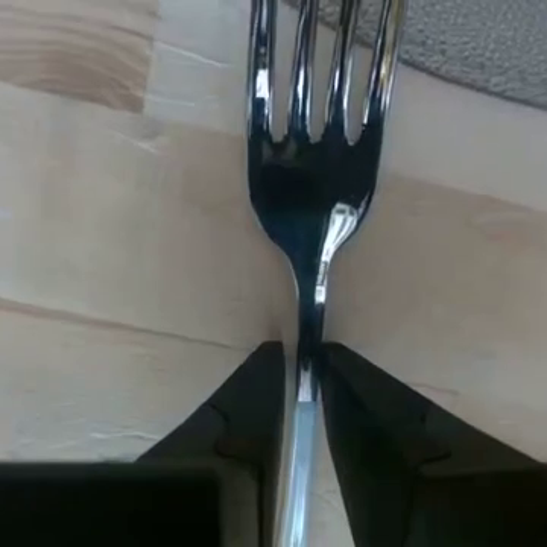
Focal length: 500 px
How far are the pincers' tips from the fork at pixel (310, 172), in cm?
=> 4.2 cm.
